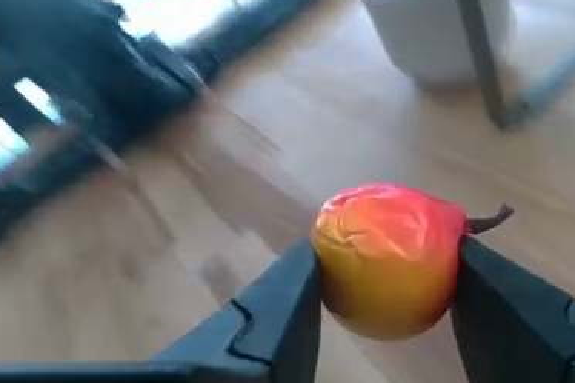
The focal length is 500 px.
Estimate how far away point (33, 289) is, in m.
0.372
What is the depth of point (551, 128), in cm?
28.6
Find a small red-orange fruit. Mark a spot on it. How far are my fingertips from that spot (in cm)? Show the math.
Where the fingertips would meet: at (391, 253), depth ~ 10.9 cm
Small red-orange fruit: at (389, 259), depth ~ 8.7 cm
Ahead = object depth - fingertip depth = 8.7 - 10.9 = -2.2 cm
Right of the fingertips ~ -0.2 cm
Down from the fingertips ~ -0.3 cm
Distance = sqrt(ahead**2 + right**2 + down**2) = sqrt((-2.2)**2 + (-0.2)**2 + (-0.3)**2) = 2.2 cm
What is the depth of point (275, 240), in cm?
31.0
